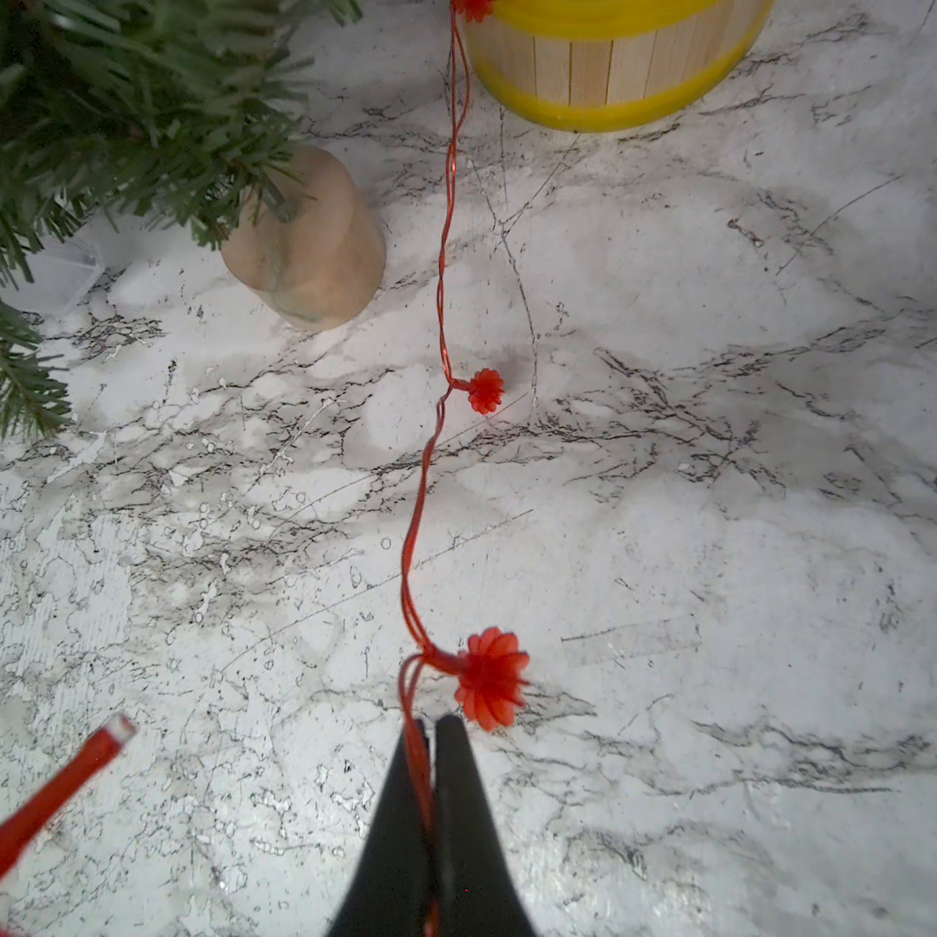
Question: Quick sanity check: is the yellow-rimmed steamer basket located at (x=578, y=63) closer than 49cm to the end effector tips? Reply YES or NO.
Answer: YES

